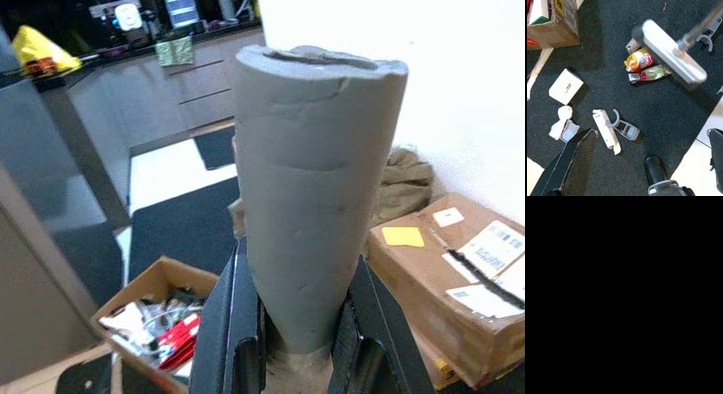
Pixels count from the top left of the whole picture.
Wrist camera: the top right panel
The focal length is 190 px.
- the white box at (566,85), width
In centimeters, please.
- Close to 10.7 centimeters.
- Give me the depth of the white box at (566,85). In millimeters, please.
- Its depth is about 627 millimeters.
